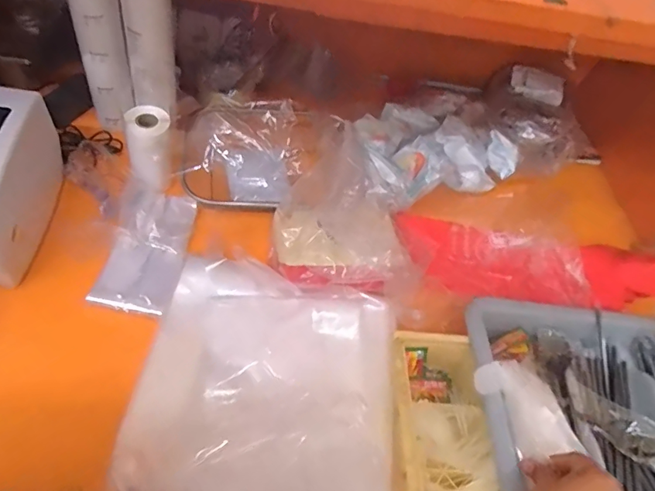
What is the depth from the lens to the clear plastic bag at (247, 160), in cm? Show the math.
Edges: (183, 153), (299, 153)
Real size across the view: about 18.2 cm
Size in pixels = 299 - 183 = 116 px
Focal length: about 450 px
Distance = focal length * real size / size in pixels = 450 * 18.2 / 116 = 70.6 cm
